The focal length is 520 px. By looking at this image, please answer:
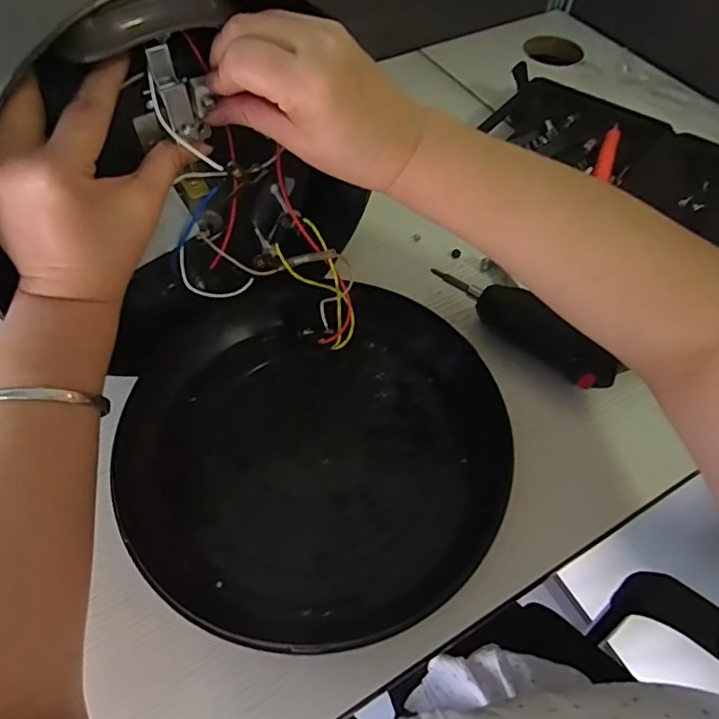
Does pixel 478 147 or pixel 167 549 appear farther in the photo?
pixel 167 549

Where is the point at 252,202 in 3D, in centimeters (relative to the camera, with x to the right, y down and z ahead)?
(-8.1, -11.9, 39.6)

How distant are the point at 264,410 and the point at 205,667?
6.68 inches

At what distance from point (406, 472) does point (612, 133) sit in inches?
17.84

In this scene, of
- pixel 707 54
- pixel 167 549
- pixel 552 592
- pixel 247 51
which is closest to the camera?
pixel 247 51

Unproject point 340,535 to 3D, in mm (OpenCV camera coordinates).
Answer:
(-12, 114, 341)

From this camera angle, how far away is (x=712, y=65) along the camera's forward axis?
0.702m

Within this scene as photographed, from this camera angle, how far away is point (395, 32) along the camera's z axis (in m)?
0.862

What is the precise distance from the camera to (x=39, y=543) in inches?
9.25

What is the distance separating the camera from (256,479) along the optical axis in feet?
1.205

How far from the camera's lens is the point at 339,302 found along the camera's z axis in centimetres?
39.1

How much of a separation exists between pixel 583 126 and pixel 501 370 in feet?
1.142

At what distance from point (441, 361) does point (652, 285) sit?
0.160m

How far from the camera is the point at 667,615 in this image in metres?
0.468

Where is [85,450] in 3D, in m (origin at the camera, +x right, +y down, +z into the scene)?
(-0.140, 0.046, 0.268)

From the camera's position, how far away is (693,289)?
26.9 centimetres

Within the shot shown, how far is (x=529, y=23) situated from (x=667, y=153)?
364 mm

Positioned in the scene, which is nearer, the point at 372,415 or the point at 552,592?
the point at 372,415

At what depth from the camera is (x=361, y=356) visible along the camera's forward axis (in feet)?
1.367

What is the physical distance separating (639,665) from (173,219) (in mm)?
997

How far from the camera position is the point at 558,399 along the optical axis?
0.410m

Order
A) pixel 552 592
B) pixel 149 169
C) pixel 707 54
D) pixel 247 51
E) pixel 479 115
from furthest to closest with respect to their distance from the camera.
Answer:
1. pixel 552 592
2. pixel 707 54
3. pixel 479 115
4. pixel 149 169
5. pixel 247 51

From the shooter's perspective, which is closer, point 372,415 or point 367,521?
point 367,521
